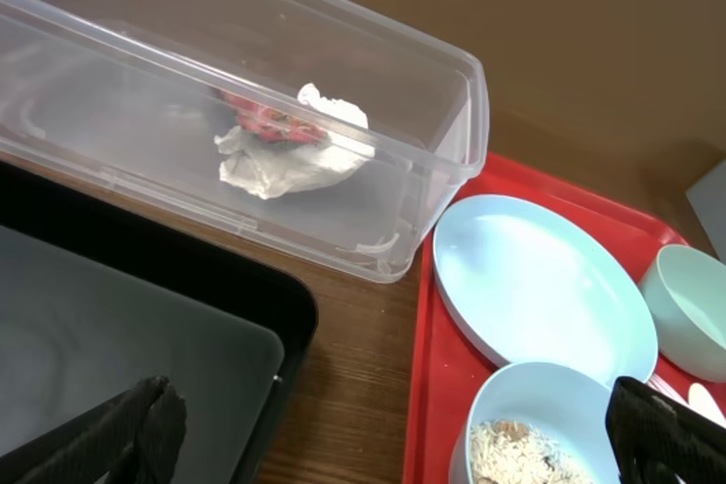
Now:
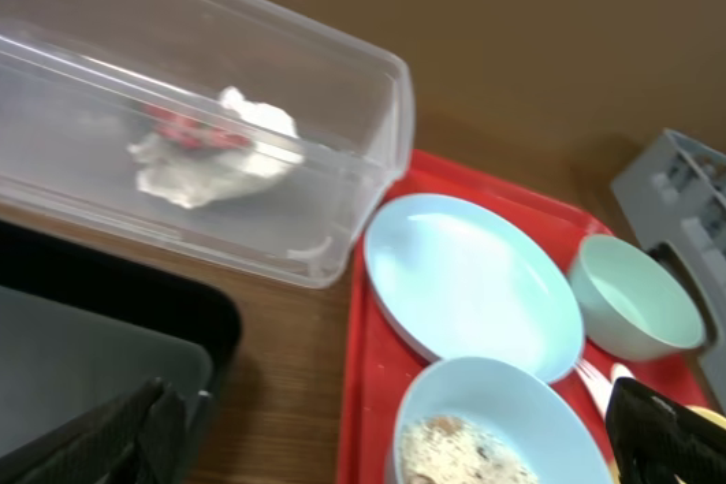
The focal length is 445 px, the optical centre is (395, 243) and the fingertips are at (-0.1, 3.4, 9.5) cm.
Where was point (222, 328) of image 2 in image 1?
[297, 315]
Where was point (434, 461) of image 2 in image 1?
[499, 465]
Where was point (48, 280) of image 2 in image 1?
[139, 260]
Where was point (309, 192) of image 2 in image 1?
[379, 187]
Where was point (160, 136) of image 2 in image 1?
[242, 128]
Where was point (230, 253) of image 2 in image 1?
[302, 244]
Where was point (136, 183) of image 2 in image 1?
[218, 174]
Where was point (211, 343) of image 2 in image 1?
[283, 330]
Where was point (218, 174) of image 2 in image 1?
[293, 167]
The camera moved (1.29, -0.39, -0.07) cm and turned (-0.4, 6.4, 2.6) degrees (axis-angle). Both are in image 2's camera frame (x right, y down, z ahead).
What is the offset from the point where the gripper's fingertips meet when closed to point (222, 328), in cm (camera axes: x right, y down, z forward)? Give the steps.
Match in image 1: (297, 315)
Lens distortion: small
Without the rotation = (297, 315) rotated by (0.4, -6.4, -2.6) degrees = (247, 320)
Parallax in x = 247 − 222 = 25 px
Pixels from centre = 247 − 395 = -148 px
Depth = (focal length × move right − pixels from centre × move ahead) ÷ parallax = (445 × 1.29 − (-148) × (-0.07)) ÷ 25 = (574.05 − 10.36) ÷ 25 = 563.69 ÷ 25 = 22.5 cm
Right of the camera = (x − centre x) × depth ÷ focal length = (222 − 395) × 22.5 ÷ 445 = -8.7 cm
Down from the camera = (y − centre y) × depth ÷ focal length = (328 − 243) × 22.5 ÷ 445 = 4.3 cm
Offset = (right, down, depth) − fingertips = (-8.7, 4.3, 22.5) − (-0.1, 3.4, 9.5) = (-8.6, 0.9, 13.0) cm
Would the fingertips close on that exact spot? no
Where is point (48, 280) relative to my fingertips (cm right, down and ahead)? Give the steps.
Match in image 1: (139, 260)
Lens distortion: small, but the shift is too small to rely on once the turn is undone
Estimated depth ≈ 22.5 cm
Right of the camera ≈ -17.8 cm
Down from the camera ≈ 1.9 cm
Offset = (right, down, depth) − fingertips = (-17.8, 1.9, 22.5) − (-0.1, 3.4, 9.5) = (-17.7, -1.5, 13.0) cm
Would the fingertips close on that exact spot? no
